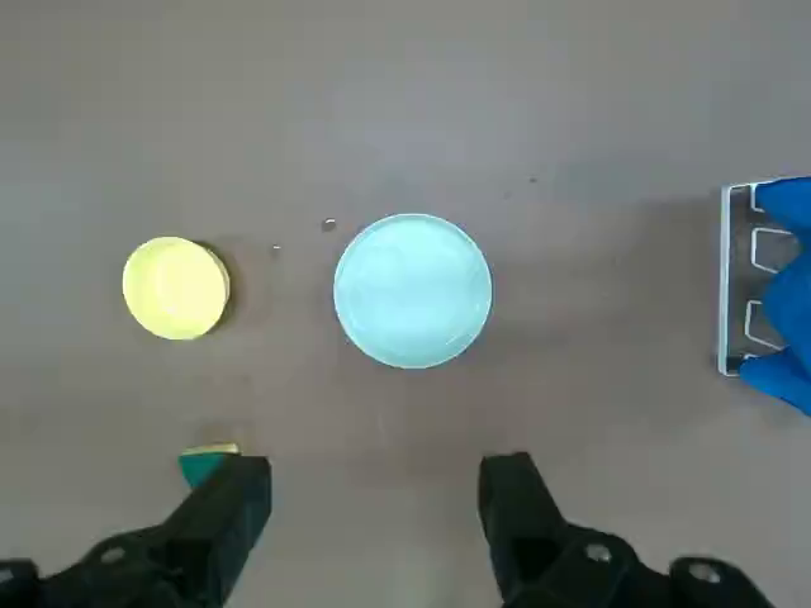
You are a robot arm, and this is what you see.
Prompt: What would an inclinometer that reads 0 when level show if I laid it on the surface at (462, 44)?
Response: about 0°

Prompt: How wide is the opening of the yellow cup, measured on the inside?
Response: about 11.0cm

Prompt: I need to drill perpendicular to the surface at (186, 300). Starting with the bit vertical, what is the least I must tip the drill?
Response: about 2°

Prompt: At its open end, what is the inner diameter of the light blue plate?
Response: about 17.3cm

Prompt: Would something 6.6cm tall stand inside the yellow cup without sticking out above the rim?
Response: no

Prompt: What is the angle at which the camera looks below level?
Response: about 78°

